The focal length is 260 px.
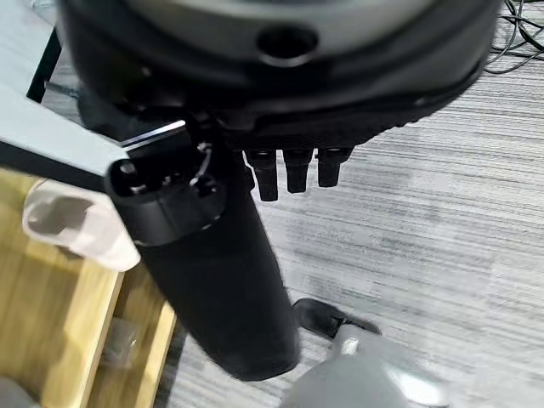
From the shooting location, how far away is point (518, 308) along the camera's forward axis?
0.472 meters

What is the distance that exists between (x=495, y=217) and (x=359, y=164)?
285 mm

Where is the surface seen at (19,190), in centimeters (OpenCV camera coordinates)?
(-42.1, -3.6, 43.2)

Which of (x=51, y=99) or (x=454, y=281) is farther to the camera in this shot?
(x=51, y=99)

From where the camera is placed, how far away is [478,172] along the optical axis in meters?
0.535

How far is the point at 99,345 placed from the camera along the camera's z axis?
392mm

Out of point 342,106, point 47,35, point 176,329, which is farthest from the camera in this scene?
point 47,35

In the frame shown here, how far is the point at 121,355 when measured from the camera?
0.550 meters

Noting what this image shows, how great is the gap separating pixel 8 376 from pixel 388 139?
0.859 m

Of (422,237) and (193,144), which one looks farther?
(422,237)

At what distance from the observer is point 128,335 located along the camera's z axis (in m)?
0.560

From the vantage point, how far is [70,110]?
85.6 cm

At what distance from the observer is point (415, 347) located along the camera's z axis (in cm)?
50.5

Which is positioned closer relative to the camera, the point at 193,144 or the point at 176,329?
the point at 193,144

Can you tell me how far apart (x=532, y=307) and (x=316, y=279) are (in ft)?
1.296

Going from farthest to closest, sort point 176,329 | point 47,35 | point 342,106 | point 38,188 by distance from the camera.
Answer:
point 47,35, point 176,329, point 38,188, point 342,106

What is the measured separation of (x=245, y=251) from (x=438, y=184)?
0.608m

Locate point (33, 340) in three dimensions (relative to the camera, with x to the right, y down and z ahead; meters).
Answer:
(-0.388, 0.211, 0.420)

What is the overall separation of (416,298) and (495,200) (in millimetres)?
252

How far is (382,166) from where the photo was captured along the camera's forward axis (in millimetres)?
592

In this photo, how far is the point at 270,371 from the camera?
9.6cm

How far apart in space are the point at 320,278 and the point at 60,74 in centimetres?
111.3

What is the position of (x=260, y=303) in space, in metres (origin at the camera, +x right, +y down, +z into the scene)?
(-0.003, 0.028, 0.080)
